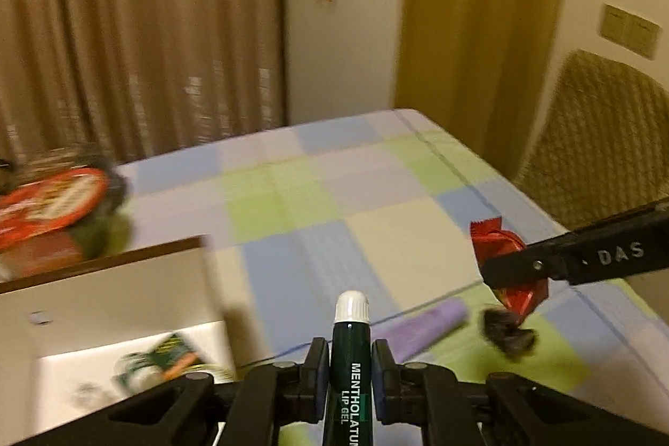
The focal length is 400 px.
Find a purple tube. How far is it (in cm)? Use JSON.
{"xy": [424, 332], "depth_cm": 38.1}
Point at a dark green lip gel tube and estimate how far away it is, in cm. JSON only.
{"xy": [351, 369], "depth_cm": 13.4}
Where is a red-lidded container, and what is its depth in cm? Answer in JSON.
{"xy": [40, 208], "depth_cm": 37.4}
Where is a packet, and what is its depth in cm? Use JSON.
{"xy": [488, 240], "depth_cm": 21.3}
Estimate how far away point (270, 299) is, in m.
0.423
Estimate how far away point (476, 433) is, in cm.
6.7
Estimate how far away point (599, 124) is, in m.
0.794
